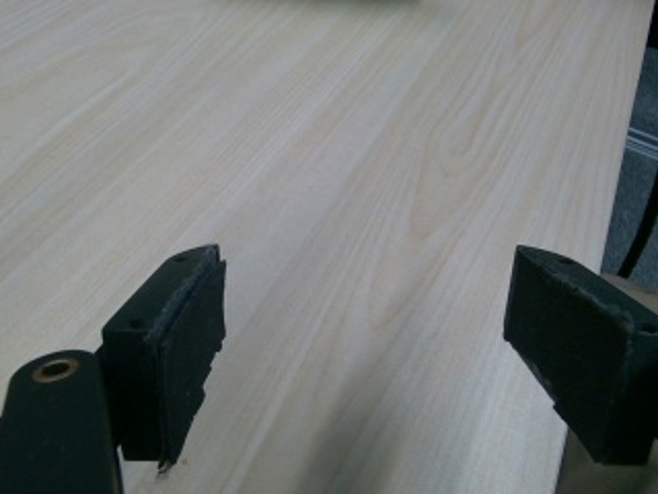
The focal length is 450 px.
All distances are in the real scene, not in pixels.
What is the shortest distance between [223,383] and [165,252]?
5.5 cm

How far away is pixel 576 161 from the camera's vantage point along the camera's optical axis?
0.21m

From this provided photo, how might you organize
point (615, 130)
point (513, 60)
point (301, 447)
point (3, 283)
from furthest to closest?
point (513, 60) > point (615, 130) > point (3, 283) > point (301, 447)

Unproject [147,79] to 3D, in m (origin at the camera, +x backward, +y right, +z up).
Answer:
(-0.214, -0.088, 0.081)

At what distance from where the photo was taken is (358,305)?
0.16 metres

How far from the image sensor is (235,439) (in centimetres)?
13.1

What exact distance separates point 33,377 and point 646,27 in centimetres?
35.5

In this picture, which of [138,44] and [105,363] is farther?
[138,44]

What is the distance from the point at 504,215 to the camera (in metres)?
0.19

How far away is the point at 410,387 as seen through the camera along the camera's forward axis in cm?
14.4

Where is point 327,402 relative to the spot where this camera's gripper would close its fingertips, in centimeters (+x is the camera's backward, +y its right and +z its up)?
(-2.6, -0.9, -4.1)

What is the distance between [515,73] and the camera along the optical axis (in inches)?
9.41

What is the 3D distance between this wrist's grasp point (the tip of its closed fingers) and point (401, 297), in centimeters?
5.2

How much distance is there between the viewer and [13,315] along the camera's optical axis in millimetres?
146

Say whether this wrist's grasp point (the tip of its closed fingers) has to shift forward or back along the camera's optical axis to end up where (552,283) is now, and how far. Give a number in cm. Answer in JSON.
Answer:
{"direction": "back", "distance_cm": 2.7}

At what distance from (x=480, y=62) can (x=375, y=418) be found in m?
0.20

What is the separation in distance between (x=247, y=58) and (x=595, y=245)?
18.4cm

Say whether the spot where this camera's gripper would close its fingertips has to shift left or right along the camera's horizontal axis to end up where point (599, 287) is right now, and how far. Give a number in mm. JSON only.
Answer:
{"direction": "right", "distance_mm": 40}

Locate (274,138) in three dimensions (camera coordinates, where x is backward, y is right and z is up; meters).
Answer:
(-0.199, -0.024, 0.048)

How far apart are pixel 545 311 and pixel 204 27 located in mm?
229

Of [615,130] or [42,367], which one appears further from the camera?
[615,130]

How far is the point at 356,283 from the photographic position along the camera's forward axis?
16.3 centimetres

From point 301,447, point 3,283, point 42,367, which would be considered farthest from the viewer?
point 3,283

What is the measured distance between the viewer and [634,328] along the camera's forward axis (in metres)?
0.07

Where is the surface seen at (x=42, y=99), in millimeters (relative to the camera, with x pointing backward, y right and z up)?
(-201, -131, 67)

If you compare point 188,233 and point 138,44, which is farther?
point 138,44

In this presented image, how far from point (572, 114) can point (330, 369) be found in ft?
0.59
